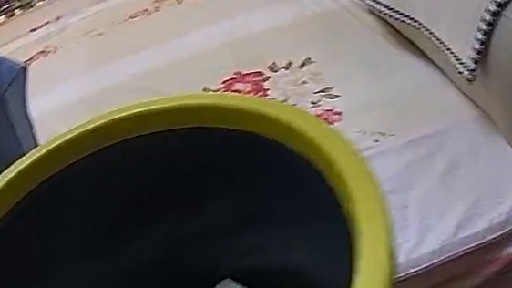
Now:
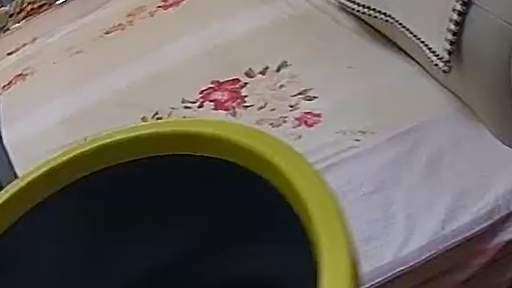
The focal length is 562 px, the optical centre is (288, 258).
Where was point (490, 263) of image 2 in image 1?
[499, 274]
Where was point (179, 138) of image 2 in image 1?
[215, 111]
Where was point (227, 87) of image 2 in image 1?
[249, 79]
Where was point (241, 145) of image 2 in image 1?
[280, 122]
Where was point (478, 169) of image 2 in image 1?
[494, 179]
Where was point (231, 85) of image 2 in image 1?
[254, 77]
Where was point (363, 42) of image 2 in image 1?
[387, 45]
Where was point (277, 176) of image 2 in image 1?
[314, 154]
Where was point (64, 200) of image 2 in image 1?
[94, 165]
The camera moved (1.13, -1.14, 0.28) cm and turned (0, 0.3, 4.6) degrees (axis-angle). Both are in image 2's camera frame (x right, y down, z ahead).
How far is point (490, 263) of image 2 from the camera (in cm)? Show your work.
Match in image 1: (499, 274)
Lens distortion: too large to triangulate
Depth by eye ≈ 86.2 cm
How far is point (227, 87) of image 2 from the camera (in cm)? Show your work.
Match in image 1: (249, 79)
Lens distortion: too large to triangulate
Depth by eye ≈ 121.7 cm
